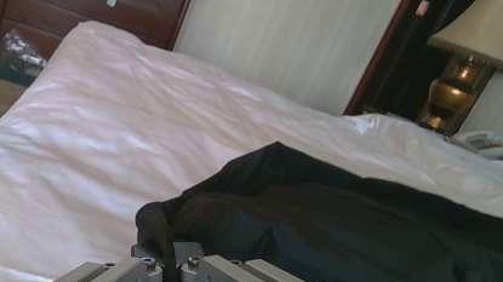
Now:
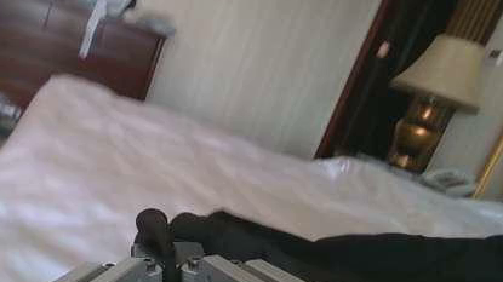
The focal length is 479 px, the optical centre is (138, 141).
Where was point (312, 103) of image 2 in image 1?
[342, 62]
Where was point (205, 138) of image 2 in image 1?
[233, 87]
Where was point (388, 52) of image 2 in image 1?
[427, 11]
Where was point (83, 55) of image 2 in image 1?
[110, 4]
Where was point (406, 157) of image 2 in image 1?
[438, 119]
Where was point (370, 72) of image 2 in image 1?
[406, 31]
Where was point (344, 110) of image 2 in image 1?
[376, 70]
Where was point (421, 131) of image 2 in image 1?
[456, 92]
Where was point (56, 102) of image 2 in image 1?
[84, 43]
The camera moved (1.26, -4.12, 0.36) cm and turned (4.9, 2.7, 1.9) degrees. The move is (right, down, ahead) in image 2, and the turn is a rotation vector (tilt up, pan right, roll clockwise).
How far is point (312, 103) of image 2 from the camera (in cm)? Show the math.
Same point in image 1: (342, 62)
Lens distortion: small
Without the rotation = (342, 62) rotated by (-4.9, -2.7, -1.9) degrees = (312, 99)
Parallax in y = 99 − 103 = -4 px, too small to triangulate
Estimated depth ≈ 386.5 cm
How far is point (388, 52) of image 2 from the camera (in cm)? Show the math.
Same point in image 1: (427, 11)
Lens distortion: small
Without the rotation = (427, 11) rotated by (-4.9, -2.7, -1.9) degrees = (388, 48)
Parallax in y = 48 − 52 = -4 px, too small to triangulate
Estimated depth ≈ 363.9 cm
